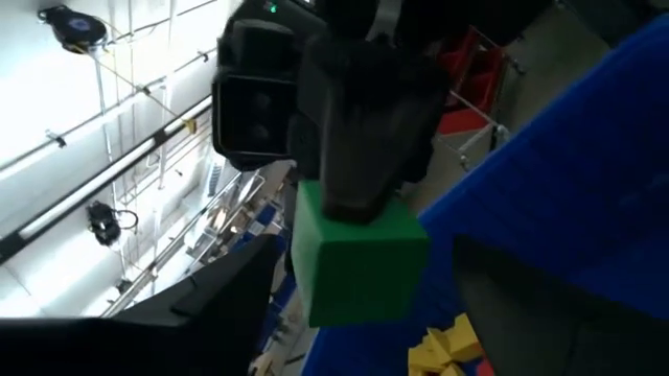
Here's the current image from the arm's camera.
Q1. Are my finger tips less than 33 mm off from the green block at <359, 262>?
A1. yes

